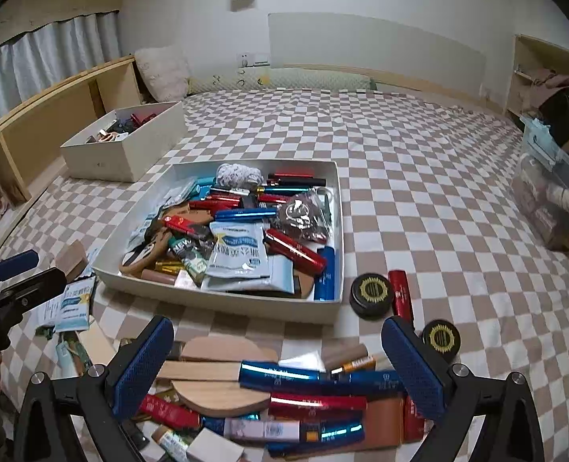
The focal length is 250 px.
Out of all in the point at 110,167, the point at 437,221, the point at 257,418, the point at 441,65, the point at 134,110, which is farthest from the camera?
the point at 441,65

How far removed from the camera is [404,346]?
0.270 ft

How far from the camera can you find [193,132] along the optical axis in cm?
67.0

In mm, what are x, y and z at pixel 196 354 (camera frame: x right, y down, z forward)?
(-82, 114, 197)

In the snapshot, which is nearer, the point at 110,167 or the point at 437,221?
the point at 437,221

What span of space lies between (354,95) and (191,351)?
1.045m

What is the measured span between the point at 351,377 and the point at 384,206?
281 millimetres

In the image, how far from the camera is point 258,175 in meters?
0.404

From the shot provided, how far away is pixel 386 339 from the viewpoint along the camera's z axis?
0.100 m

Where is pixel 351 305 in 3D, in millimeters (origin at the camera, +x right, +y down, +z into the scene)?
(74, 81, 252)

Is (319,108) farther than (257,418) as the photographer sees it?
Yes

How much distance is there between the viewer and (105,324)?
23.3 centimetres

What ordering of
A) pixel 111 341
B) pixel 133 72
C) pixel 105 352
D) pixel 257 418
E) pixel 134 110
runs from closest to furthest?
pixel 257 418 < pixel 105 352 < pixel 111 341 < pixel 134 110 < pixel 133 72

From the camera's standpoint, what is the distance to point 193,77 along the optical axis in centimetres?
101.5

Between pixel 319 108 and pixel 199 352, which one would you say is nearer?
pixel 199 352

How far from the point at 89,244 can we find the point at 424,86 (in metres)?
1.500

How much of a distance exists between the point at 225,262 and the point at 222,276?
21mm

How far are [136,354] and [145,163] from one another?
0.569m

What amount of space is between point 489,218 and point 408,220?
0.196 meters

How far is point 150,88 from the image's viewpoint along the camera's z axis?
860 millimetres

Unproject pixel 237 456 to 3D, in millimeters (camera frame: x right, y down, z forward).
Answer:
(-35, 173, 127)

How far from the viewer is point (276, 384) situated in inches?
6.81

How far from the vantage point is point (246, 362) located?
0.187 metres
